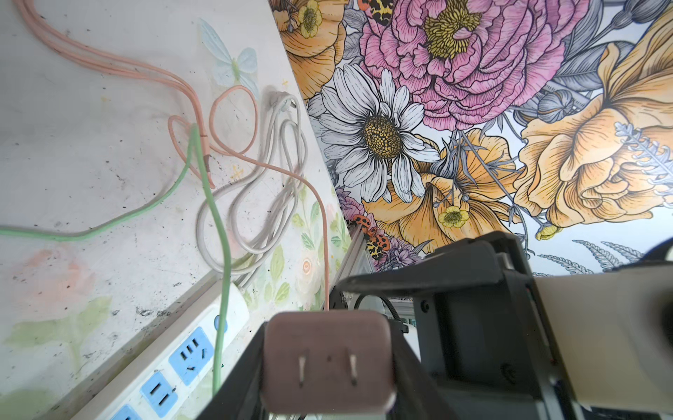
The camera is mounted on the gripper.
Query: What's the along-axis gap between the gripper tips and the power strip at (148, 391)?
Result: The power strip at (148, 391) is 4.3 centimeters ahead.
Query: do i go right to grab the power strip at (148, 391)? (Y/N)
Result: N
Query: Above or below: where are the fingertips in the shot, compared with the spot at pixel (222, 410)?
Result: In the shot, the fingertips are above the spot at pixel (222, 410).
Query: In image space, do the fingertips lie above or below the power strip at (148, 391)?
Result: The fingertips appear above the power strip at (148, 391) in the image.
